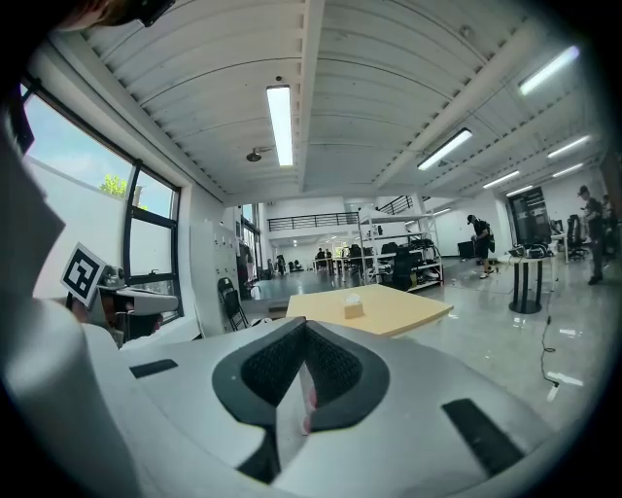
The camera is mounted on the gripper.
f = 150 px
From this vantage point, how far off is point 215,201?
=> 269 cm.
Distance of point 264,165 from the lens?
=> 228 cm.
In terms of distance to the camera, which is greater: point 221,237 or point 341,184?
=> Point 341,184.
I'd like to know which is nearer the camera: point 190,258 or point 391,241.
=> Point 190,258.
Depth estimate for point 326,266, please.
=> 474 cm.
